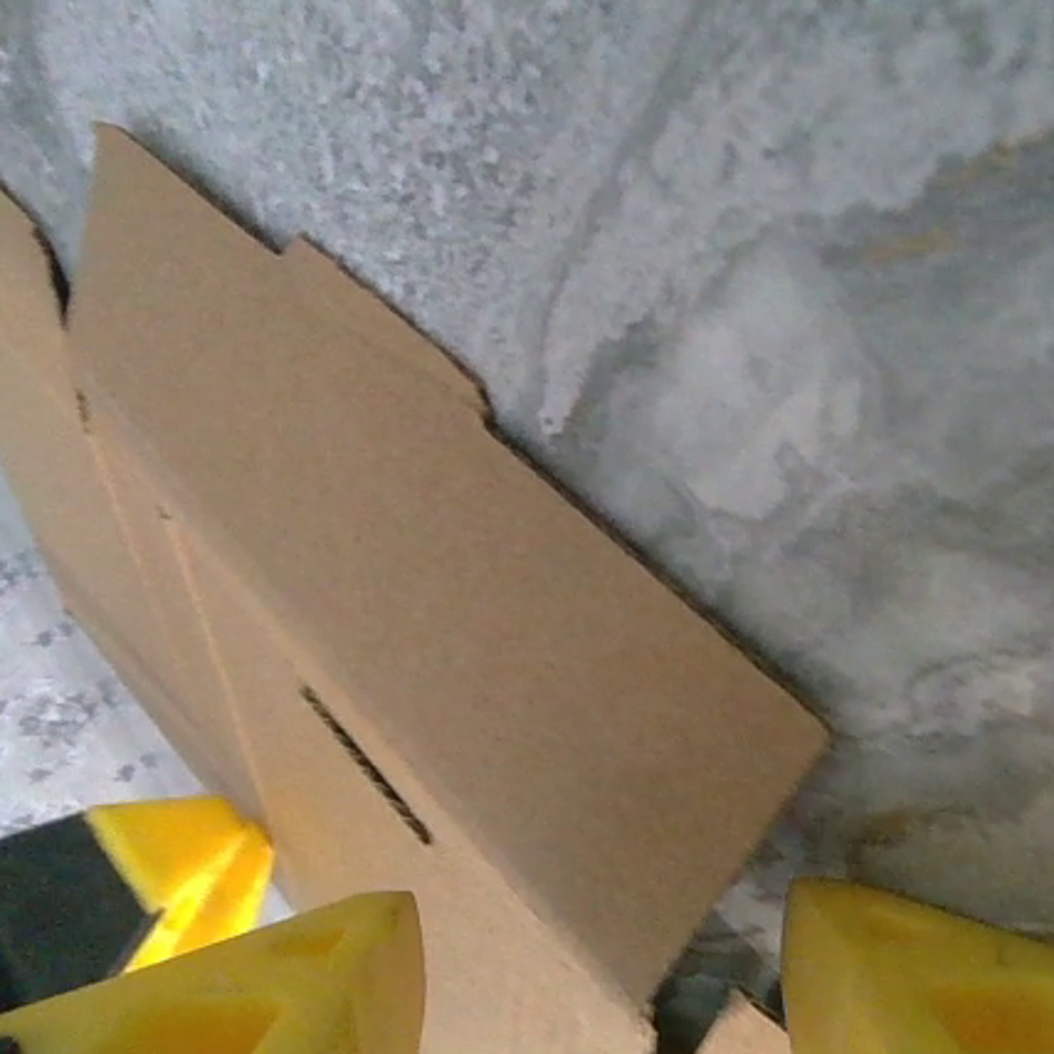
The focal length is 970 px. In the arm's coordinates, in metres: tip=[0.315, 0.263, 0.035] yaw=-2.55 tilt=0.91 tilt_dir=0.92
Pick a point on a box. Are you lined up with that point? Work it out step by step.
Box: pixel (467, 709)
Where the gripper would land if it went straight down: (644, 901)
Error right in the image: about -0.028 m
Error up in the image: about 0.005 m
Image right, in the arm's axes = (cos(yaw), sin(yaw)) = (cos(-2.55), sin(-2.55)) = (-0.830, -0.558)
Image up, in the arm's axes = (-sin(yaw), cos(yaw)) = (0.558, -0.830)
Move = error right * image right + error up * image up = -0.028 * (-0.830, -0.558) + 0.005 * (0.558, -0.830) = (0.026, 0.011) m
New position = tip + move = (0.315, 0.263) + (0.026, 0.011) = (0.341, 0.274) m
Length of the move = sqrt(0.026^2 + 0.011^2) = 0.028 m
Lined up (within 0.02 m)? 0.028 >= 0.02, so no
